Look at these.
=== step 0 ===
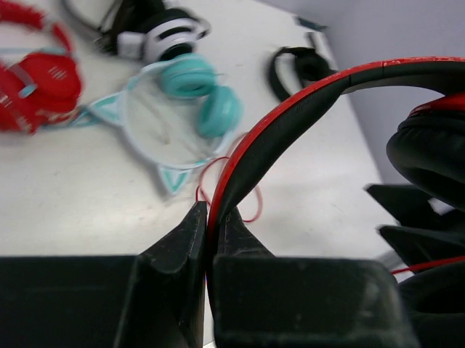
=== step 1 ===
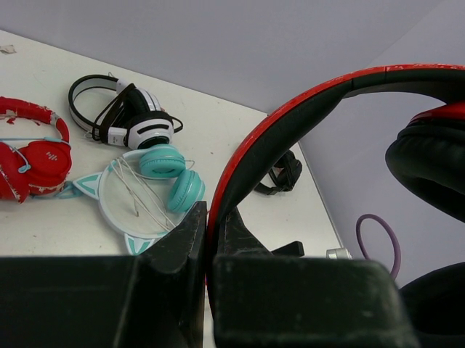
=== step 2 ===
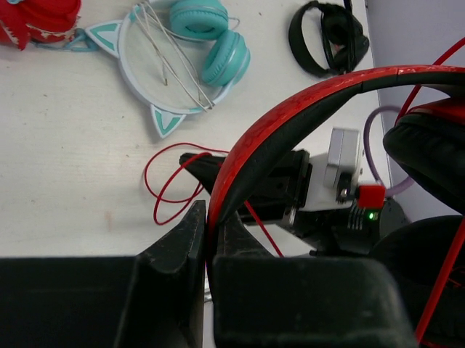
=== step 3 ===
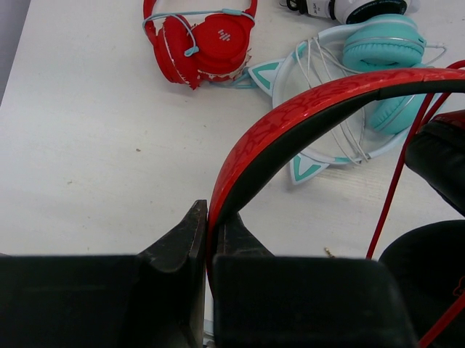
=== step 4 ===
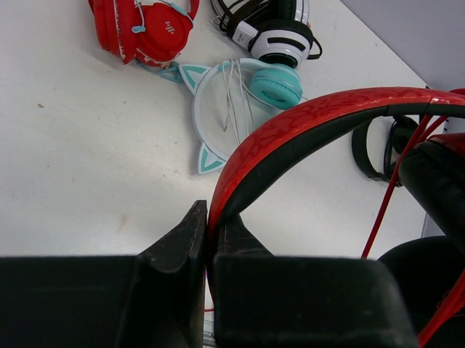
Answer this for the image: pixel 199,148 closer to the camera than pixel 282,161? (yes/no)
No.
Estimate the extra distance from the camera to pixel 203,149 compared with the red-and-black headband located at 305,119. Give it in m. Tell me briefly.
Roughly 0.346 meters farther from the camera.
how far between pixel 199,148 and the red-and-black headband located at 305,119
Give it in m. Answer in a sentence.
I get 0.377 meters.
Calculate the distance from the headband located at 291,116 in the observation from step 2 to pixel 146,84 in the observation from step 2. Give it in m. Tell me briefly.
Approximately 0.366 meters.
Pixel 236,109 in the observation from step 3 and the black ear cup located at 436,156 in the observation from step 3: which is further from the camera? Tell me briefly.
pixel 236,109 in the observation from step 3
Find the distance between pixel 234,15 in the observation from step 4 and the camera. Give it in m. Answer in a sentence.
It's 0.446 meters away.
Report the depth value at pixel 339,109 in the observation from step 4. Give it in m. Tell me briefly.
Maybe 0.093 meters.
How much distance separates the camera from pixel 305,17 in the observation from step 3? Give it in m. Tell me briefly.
About 0.408 meters.
